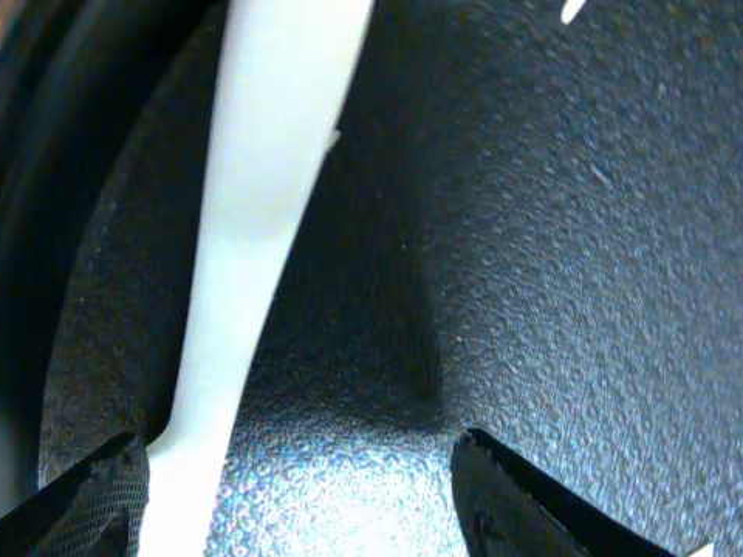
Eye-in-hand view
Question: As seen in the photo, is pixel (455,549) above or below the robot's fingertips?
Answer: Below

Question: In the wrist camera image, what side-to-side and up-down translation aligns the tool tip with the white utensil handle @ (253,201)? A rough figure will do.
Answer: Left 0 inches, up 2 inches

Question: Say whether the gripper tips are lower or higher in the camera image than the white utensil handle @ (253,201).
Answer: Lower

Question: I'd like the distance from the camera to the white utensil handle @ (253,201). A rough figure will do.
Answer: 4 inches

